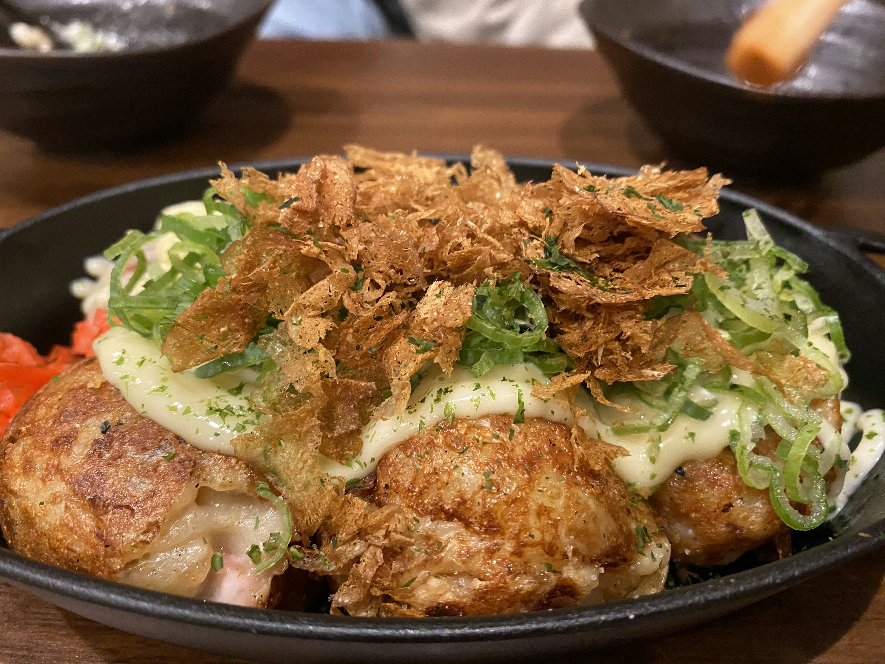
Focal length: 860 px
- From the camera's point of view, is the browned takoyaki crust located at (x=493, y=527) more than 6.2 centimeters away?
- Yes.
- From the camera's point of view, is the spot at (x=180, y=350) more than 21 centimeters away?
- No.
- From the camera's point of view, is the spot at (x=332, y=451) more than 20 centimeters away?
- No.
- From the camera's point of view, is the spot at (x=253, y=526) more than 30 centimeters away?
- No.
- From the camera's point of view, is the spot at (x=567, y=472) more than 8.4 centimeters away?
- Yes.
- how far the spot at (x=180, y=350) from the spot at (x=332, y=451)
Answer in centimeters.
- 2.5 centimeters.
